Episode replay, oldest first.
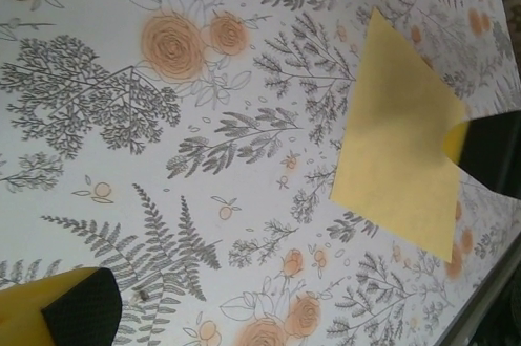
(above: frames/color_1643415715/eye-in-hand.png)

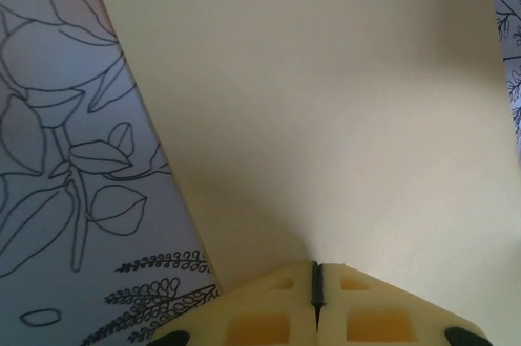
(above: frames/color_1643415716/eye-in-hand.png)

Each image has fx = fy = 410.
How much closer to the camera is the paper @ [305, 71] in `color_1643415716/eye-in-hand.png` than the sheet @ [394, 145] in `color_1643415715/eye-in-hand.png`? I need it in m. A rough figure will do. 0.30 meters
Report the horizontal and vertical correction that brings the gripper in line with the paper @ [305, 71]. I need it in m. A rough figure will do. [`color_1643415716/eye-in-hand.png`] 0.00 meters to the left, then 0.05 meters up
